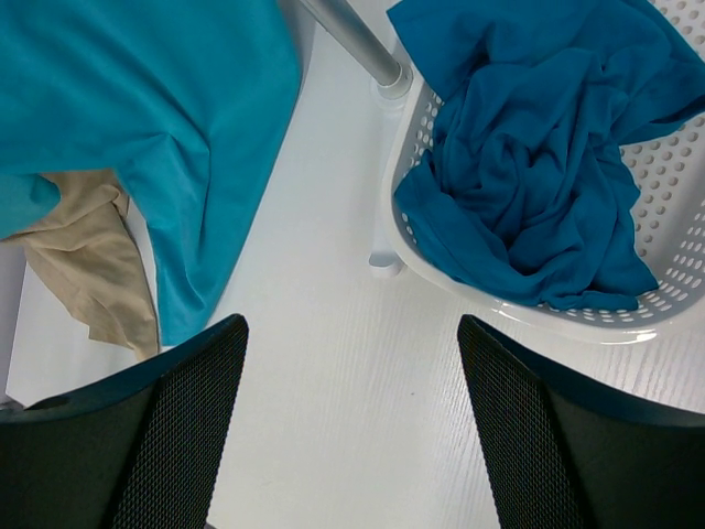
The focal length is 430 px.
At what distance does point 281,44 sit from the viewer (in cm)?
44.7

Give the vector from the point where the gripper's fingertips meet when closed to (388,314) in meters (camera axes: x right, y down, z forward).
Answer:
(0.032, 0.031, 0.284)

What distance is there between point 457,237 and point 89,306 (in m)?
0.551

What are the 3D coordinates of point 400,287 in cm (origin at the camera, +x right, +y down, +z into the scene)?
(4.3, 2.0, 42.9)

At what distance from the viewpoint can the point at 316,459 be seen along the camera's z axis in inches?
18.25

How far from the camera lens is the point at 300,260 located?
0.478 meters

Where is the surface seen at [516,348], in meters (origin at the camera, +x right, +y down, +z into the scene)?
(0.040, 0.021, 0.109)

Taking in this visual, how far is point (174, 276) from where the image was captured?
0.525 metres

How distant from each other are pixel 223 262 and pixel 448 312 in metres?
0.270

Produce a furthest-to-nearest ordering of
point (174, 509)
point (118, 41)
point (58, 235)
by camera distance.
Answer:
point (58, 235) > point (118, 41) > point (174, 509)

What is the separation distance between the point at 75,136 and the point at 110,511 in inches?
18.61

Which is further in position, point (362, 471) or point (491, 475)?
point (362, 471)

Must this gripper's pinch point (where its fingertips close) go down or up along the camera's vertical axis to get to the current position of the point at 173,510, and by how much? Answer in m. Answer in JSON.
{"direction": "down", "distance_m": 0.035}

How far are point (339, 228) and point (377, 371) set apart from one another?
6.04 inches

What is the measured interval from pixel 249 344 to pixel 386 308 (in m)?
0.178

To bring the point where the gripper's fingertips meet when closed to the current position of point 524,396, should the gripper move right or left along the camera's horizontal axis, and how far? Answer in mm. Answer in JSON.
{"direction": "right", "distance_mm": 37}

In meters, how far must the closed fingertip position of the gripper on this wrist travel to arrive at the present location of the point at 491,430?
0.058

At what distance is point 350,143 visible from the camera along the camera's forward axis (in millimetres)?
456

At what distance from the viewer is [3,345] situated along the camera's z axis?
2.314 ft

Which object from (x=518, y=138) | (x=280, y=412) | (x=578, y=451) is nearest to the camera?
(x=578, y=451)

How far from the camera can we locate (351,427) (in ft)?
1.468

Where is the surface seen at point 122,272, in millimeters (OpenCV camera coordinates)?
(-318, 7, 580)

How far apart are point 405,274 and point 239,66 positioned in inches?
10.95

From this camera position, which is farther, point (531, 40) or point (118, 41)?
point (118, 41)

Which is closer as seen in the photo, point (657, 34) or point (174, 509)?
point (174, 509)

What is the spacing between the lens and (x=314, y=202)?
0.473 metres

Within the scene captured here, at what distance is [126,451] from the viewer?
7.2cm
